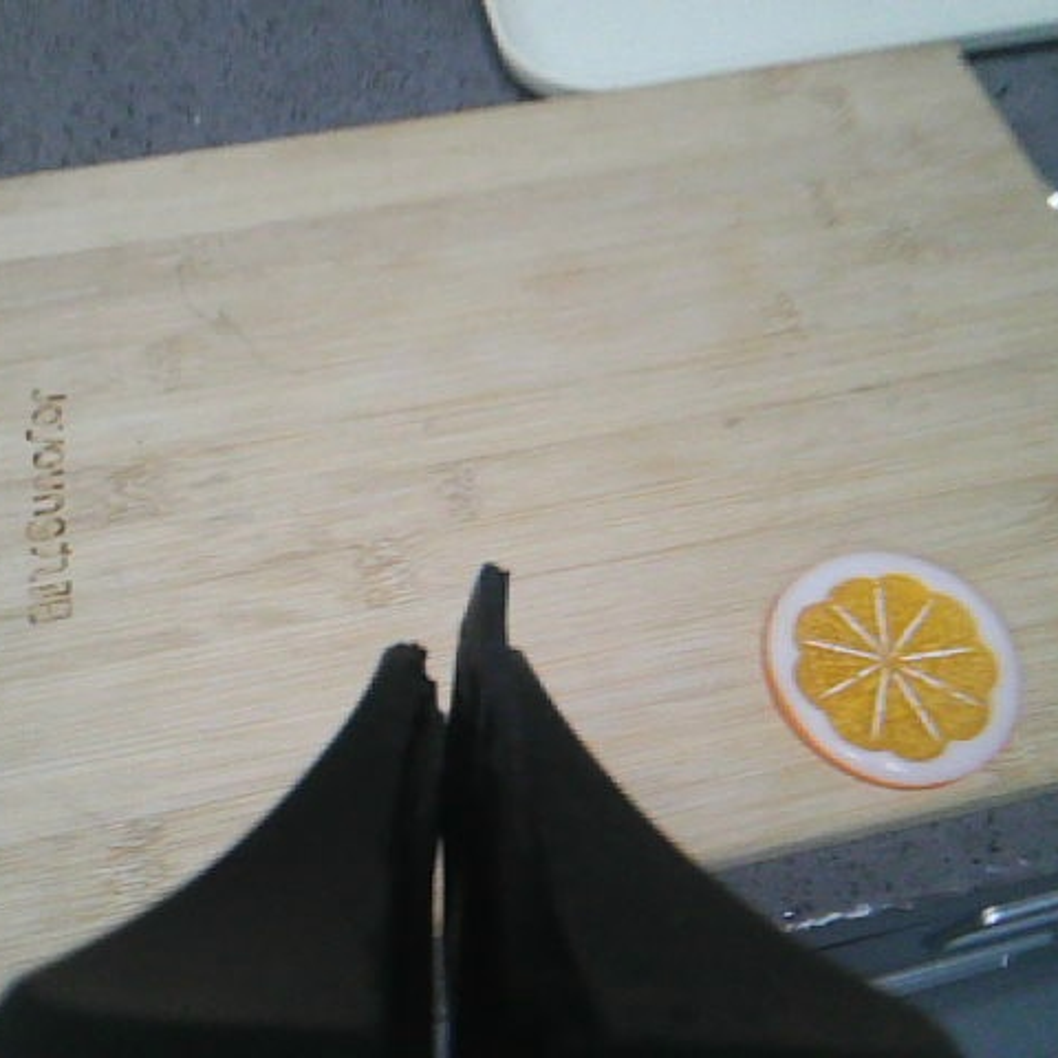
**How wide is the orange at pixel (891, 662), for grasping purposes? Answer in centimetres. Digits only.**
5.8

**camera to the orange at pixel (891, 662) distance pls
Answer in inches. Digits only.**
10.0

